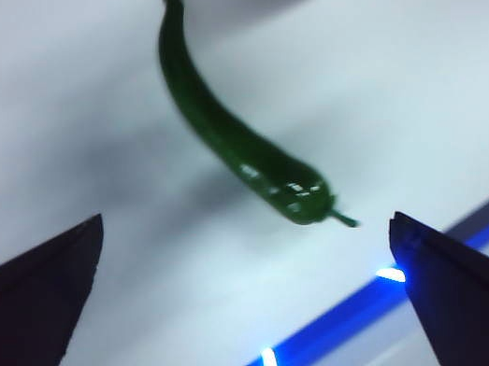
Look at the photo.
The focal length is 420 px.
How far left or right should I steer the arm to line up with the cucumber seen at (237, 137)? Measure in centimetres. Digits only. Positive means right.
-0.6
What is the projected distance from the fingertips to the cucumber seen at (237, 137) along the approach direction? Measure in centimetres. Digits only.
10.3
